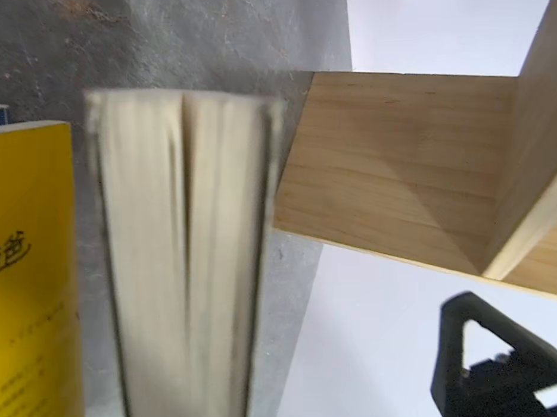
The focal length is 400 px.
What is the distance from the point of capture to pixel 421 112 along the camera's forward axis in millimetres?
479

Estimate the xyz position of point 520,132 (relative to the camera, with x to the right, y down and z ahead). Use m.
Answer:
(0.184, -0.056, 0.381)

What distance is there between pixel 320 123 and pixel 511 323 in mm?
311

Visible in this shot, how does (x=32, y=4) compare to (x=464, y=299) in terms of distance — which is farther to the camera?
(x=464, y=299)

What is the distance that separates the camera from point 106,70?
186mm

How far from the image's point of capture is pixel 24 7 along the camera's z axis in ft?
0.453

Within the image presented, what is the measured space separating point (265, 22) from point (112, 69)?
0.205m

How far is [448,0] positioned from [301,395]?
63.1 centimetres

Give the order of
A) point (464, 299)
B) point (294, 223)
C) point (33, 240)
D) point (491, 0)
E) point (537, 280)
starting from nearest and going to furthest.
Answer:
point (33, 240), point (464, 299), point (537, 280), point (294, 223), point (491, 0)

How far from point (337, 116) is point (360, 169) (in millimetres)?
71

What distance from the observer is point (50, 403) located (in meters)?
0.152

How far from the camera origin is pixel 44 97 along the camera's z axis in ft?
0.507

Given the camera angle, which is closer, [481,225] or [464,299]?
[464,299]

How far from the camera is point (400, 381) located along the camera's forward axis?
2.531 ft

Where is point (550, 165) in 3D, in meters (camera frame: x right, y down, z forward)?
(0.142, -0.022, 0.264)

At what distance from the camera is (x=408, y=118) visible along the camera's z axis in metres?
0.479

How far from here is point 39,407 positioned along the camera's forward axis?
5.75 inches

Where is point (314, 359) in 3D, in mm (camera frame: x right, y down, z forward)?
(58, 261, 779)

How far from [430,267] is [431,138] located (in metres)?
0.127

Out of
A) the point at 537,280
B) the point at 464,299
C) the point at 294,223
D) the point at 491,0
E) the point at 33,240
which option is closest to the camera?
the point at 33,240

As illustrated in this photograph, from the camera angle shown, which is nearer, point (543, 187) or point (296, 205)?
point (543, 187)

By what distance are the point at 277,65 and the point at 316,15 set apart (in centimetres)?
12.0

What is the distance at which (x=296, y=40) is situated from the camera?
1.457 ft
